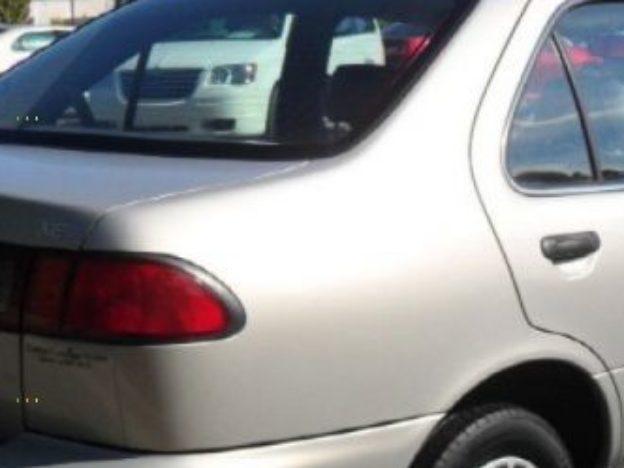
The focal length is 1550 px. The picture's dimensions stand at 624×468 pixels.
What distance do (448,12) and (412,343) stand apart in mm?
952

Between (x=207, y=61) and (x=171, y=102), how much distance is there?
24cm

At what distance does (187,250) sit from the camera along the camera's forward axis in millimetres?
2901

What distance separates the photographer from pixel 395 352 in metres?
3.13

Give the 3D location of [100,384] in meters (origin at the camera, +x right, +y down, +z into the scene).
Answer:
(-0.39, 0.28, 2.90)

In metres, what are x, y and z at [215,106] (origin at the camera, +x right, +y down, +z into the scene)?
(-0.23, -0.30, 3.66)

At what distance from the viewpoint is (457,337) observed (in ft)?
10.6

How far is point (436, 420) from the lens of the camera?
3.22 meters

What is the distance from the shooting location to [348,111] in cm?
345

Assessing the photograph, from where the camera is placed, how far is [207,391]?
288cm

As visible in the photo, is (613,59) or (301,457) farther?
(613,59)

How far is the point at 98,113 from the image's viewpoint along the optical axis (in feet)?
12.6

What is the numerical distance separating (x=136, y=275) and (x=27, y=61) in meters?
1.59

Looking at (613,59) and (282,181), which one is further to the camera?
(613,59)

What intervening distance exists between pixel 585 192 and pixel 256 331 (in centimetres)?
110

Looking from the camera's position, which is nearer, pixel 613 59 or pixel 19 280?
pixel 19 280

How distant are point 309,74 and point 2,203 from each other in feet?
2.97

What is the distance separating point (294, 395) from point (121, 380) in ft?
1.10

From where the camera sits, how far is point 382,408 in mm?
3113

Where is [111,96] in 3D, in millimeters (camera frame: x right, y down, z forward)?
(-497, -340, 3901)

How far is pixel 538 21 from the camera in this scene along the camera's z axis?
3.76 metres
